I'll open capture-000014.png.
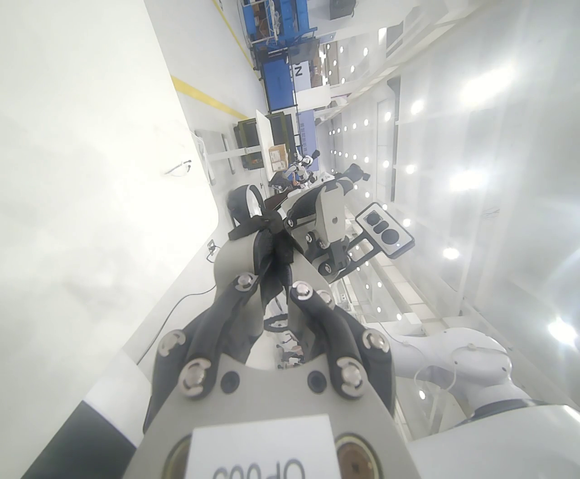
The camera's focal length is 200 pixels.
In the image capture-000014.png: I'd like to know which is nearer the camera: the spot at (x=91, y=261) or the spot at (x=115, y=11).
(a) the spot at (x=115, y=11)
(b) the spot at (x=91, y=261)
b
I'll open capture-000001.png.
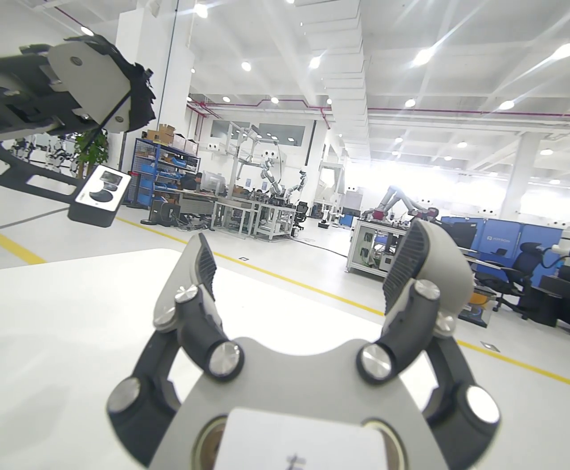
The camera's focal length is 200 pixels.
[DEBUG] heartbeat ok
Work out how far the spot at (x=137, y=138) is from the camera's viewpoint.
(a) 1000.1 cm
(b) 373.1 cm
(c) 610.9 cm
b
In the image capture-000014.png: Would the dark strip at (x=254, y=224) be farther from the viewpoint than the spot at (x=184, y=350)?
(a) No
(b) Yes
b
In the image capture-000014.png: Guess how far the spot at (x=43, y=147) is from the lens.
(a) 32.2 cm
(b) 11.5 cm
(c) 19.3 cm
c
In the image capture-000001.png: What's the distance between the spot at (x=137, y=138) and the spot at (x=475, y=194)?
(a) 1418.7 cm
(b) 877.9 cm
b
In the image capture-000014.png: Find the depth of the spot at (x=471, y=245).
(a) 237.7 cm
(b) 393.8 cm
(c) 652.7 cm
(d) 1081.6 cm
b
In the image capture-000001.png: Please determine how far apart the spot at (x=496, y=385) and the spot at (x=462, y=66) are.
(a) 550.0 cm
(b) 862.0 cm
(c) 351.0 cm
a
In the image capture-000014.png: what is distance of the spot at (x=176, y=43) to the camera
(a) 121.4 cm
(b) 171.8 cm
b
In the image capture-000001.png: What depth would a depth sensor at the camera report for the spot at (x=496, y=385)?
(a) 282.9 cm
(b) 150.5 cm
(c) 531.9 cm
b
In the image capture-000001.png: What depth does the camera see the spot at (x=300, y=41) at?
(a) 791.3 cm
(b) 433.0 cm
b
